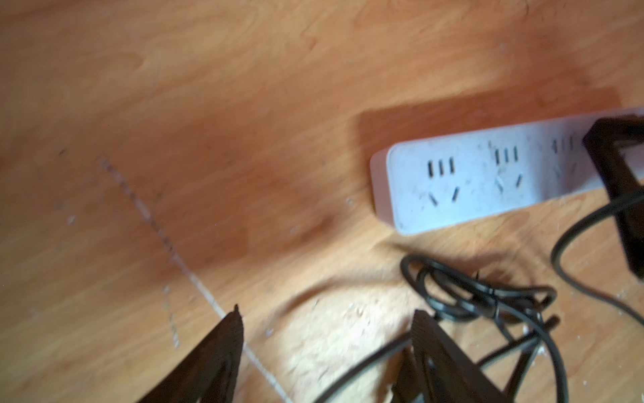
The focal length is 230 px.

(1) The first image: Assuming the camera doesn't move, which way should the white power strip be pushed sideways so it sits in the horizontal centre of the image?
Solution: left
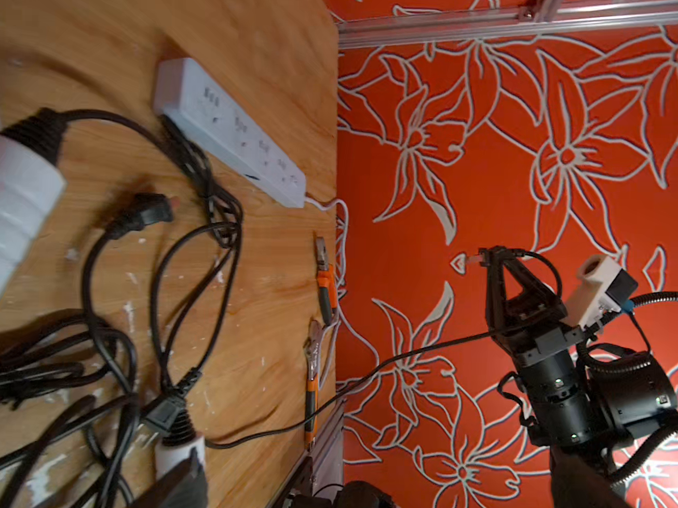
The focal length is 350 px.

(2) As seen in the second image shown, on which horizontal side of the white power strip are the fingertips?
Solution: right
